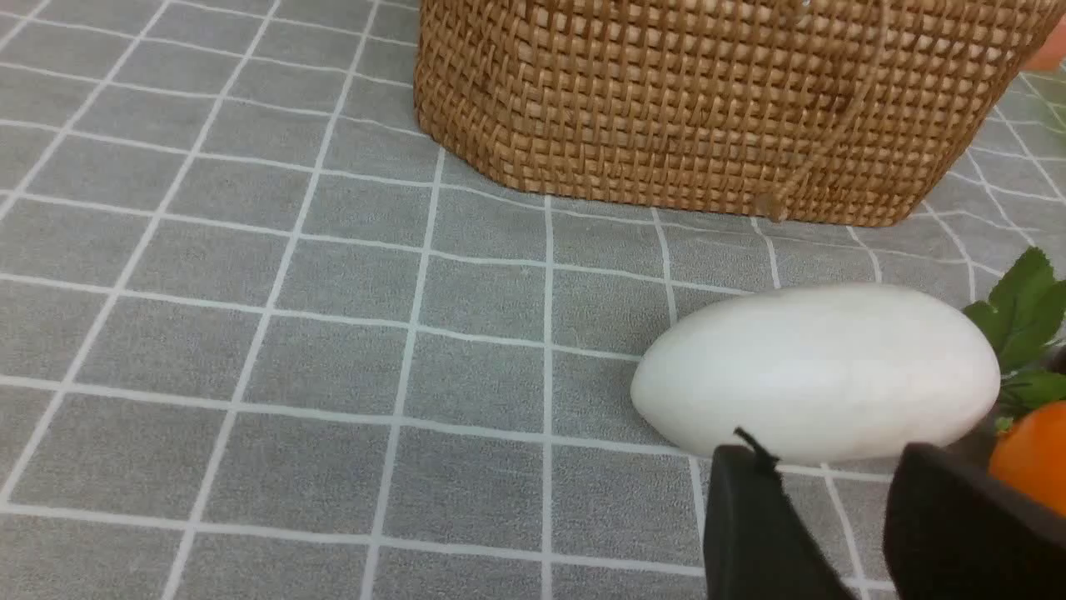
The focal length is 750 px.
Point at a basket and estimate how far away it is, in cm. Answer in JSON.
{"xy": [789, 109], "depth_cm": 28.7}
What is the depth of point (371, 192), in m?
0.291
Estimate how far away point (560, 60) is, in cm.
26.8
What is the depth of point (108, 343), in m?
0.220
